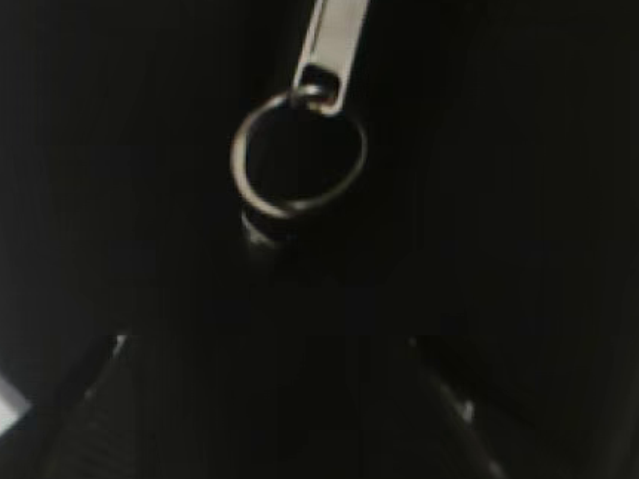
(1) L/R offset to the zipper at (332, 39) from the tips, in inches? Return JSON. Positive means right.
Solution: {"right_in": 0.4}
(2) What is the forward (approach-axis) distance from the jaw tips to the zipper at (332, 39), in inches? Return JSON.
Solution: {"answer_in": 0.7}
(3) on the wrist cam picture how far up or down is the zipper at (332, 39) from where the fingers aim
[inches] Return JSON. Count up as positive.
Solution: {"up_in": 2.3}
